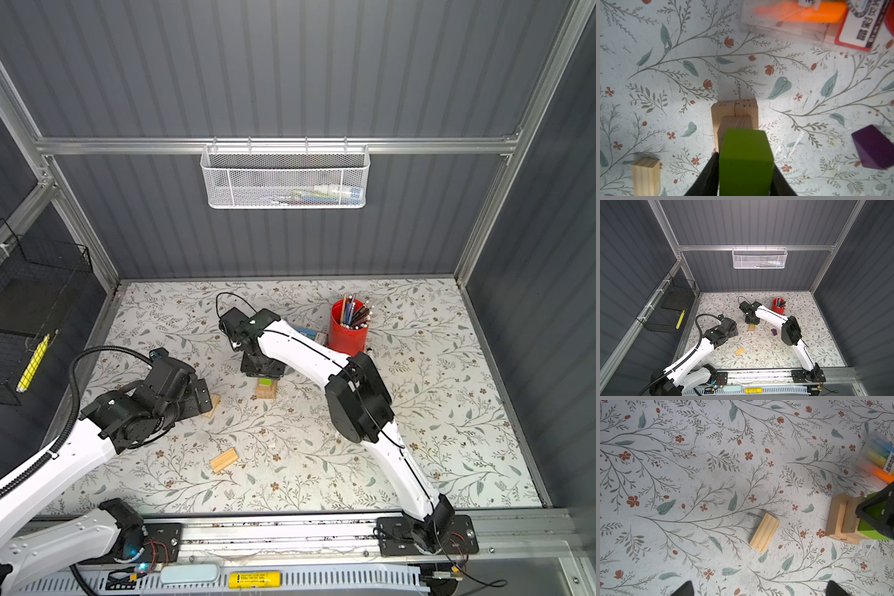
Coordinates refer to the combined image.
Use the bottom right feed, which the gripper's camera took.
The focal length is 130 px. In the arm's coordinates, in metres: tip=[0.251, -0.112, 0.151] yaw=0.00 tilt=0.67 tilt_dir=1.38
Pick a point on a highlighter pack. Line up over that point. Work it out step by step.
Highlighter pack: at (880, 459)
Spot straight below the gripper: (745, 560)
Error right in the picture ≈ 0.282 m
Error up in the picture ≈ 0.187 m
Picture right, in the arm's axes = (cos(yaw), sin(yaw)) = (cos(0.00), sin(0.00)) = (1.000, 0.000)
Picture up, in the arm's axes = (-sin(yaw), cos(yaw)) = (0.000, 1.000)
Move = error right * picture right + error up * picture up = 0.282 * (1.000, 0.000) + 0.187 * (0.000, 1.000) = (0.282, 0.187) m
Target = tip + move = (0.251, -0.112) + (0.282, 0.187) = (0.533, 0.075) m
Length of the move = sqrt(0.282^2 + 0.187^2) = 0.338 m
Lined up before moving (within 0.02 m)? 0.338 >= 0.02, so no
